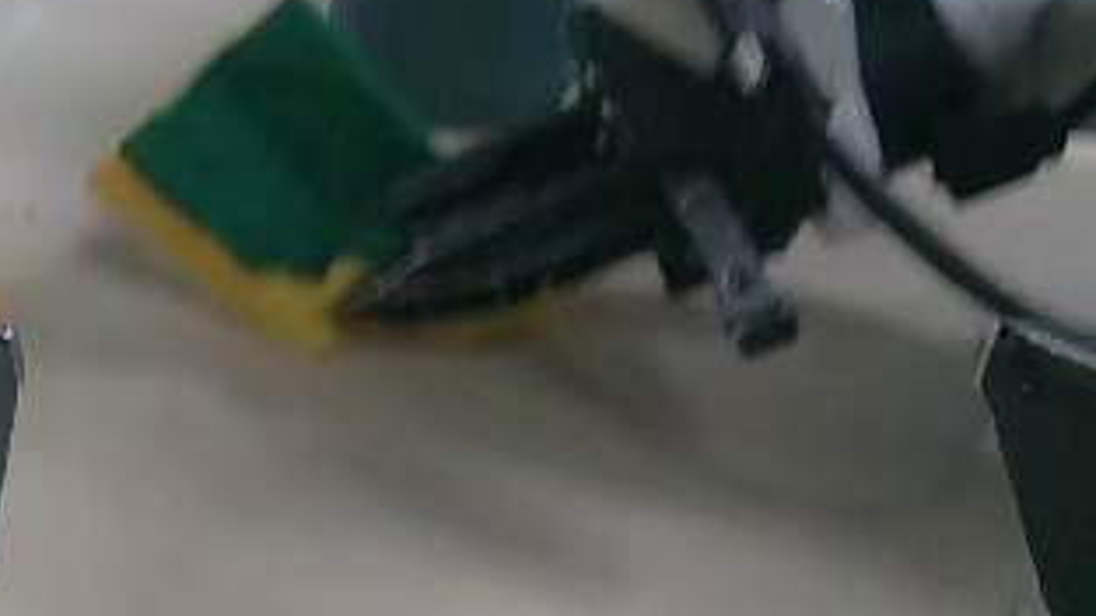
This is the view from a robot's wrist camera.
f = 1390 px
> Any idea how wide the sponge located at (257, 180) is? In millimetres, please.
around 65 millimetres
